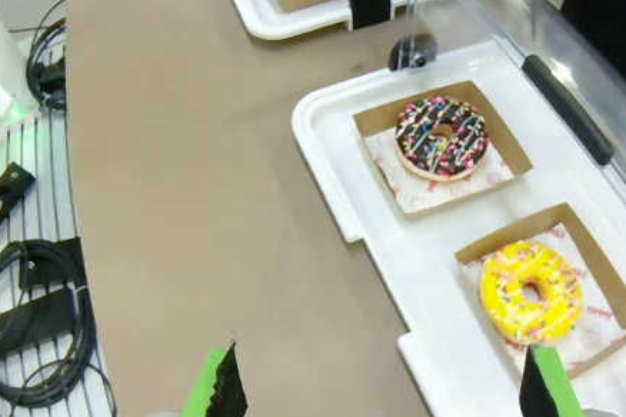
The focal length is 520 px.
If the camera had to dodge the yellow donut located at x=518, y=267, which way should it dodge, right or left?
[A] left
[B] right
A
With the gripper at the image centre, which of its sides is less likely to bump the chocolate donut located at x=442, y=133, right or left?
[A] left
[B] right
A
